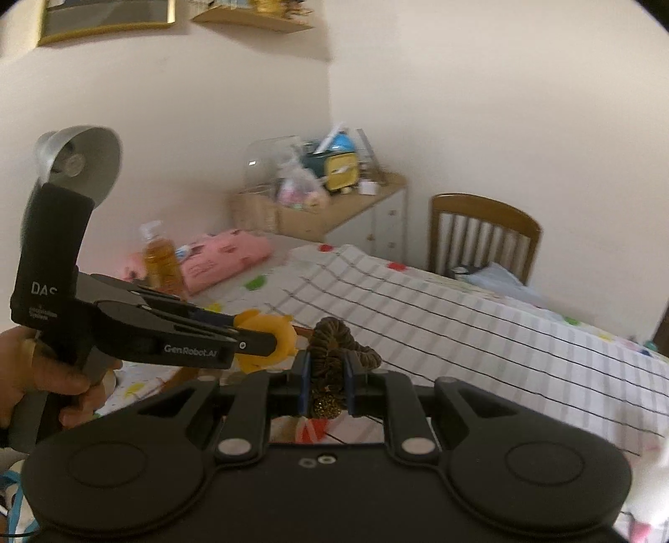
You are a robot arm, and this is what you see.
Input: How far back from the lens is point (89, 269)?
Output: Seen from the camera, point (89, 269) lies at a depth of 61.4 centimetres.
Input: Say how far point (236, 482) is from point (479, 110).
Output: The distance of point (236, 482) from point (479, 110) is about 122.1 centimetres.
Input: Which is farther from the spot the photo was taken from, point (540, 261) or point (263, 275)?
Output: In this photo, of point (540, 261) and point (263, 275), the more distant one is point (540, 261).
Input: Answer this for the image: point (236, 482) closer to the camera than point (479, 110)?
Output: yes
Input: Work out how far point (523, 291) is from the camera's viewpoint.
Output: The z-distance from the camera to point (523, 291) is 91.7 centimetres.
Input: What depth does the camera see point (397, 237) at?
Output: In camera coordinates, point (397, 237) has a depth of 124.0 centimetres.
